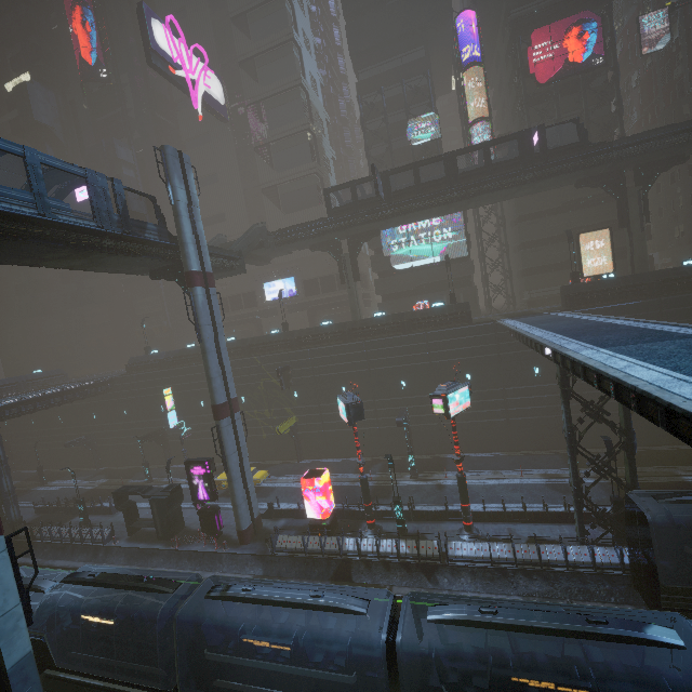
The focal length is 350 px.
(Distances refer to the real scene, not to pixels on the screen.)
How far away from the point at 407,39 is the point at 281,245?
28799 millimetres

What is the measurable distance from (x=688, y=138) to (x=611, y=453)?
1000 inches

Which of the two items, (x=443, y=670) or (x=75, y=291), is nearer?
(x=443, y=670)

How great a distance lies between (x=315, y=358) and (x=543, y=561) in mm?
24479

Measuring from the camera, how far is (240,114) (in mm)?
50969

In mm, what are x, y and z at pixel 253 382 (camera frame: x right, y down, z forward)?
(-10337, 4050, 38688)

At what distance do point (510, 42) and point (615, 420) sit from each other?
40764mm

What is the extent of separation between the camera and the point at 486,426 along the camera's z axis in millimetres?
31859

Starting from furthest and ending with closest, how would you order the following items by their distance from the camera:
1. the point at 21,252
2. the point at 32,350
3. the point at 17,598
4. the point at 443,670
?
1. the point at 32,350
2. the point at 21,252
3. the point at 17,598
4. the point at 443,670

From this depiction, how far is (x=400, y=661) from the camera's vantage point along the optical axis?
10.1 metres

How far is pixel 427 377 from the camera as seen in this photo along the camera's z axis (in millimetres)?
33031

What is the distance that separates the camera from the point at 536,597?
55.1 feet

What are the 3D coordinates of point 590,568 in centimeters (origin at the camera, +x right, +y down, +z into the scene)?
(1232, 1118, 1741)

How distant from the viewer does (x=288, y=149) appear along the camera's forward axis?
50.2 meters

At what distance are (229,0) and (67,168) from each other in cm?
5189

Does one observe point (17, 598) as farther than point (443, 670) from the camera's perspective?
Yes

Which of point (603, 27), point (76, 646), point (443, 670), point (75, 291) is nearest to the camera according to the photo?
point (443, 670)

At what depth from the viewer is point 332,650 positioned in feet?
39.7

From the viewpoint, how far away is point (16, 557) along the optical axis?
12453 mm

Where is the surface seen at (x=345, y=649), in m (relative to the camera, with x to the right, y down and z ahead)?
(-0.02, 10.57, 12.05)

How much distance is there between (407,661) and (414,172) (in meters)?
33.2

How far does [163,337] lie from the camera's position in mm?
59750

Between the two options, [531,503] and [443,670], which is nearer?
[443,670]
